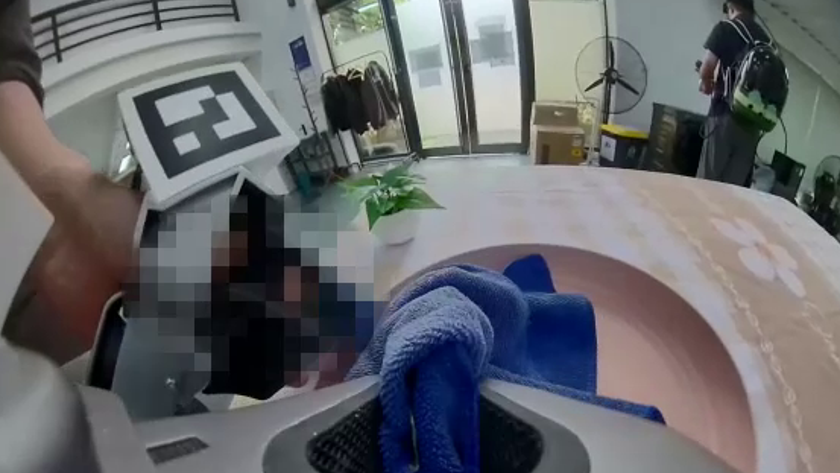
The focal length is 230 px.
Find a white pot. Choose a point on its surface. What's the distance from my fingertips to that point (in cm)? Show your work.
Where the fingertips would meet: at (416, 374), depth ≈ 10.7 cm
White pot: at (395, 228), depth ≈ 24.8 cm
Forward = object depth − fingertip depth = 24.8 − 10.7 = 14.1 cm
Right of the fingertips ≈ -3.1 cm
Down from the fingertips ≈ -9.4 cm
Distance = √(forward² + right² + down²) = √(14.1² + (-3.1)² + (-9.4)²) = 17.2 cm
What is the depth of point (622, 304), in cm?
14.2
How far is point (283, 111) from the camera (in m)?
2.860
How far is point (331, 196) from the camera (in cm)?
268.9
